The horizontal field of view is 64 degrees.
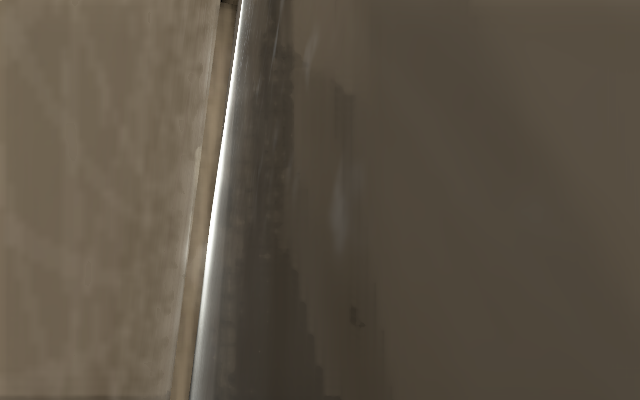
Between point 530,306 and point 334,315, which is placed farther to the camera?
point 334,315

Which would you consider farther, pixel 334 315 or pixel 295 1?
pixel 295 1

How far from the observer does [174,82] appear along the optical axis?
1.372 ft

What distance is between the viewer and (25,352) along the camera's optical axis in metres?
0.114

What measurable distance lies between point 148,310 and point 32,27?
385mm

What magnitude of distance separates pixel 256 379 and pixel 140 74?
193mm

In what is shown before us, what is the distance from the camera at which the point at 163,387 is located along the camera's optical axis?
112.8cm

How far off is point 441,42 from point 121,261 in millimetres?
193

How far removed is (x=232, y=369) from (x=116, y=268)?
0.273m

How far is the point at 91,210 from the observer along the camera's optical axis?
6.46 inches

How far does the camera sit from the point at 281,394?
0.766 ft

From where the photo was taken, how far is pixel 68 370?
0.160 m

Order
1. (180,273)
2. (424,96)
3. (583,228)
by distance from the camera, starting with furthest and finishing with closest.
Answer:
(180,273)
(424,96)
(583,228)

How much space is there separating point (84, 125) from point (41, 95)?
39mm

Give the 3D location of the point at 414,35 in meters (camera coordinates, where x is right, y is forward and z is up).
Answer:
(0.023, 0.126, 0.041)

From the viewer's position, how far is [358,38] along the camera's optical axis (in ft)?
0.583

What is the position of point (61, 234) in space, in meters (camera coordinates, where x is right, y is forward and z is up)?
(-0.067, 0.132, -0.009)

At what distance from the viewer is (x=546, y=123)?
0.072m

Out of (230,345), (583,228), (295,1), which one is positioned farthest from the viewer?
(230,345)

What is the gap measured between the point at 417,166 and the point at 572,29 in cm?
4.9

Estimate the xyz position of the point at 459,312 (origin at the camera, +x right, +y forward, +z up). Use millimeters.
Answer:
(24, 89, -20)

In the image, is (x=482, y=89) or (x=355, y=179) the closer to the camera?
(x=482, y=89)

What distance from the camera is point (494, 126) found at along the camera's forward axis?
85mm
